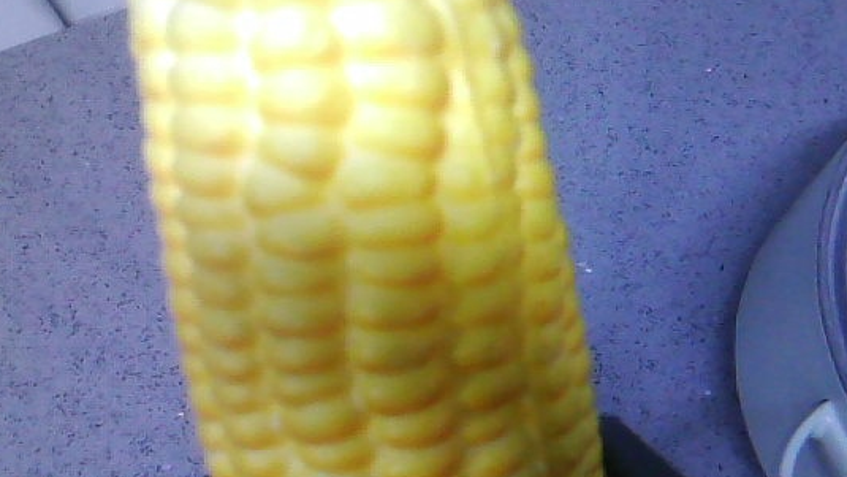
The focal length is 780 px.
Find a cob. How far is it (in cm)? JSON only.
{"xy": [366, 238], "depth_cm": 7.2}
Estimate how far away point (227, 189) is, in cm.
7.2
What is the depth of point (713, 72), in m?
0.467
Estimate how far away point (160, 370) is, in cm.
43.9
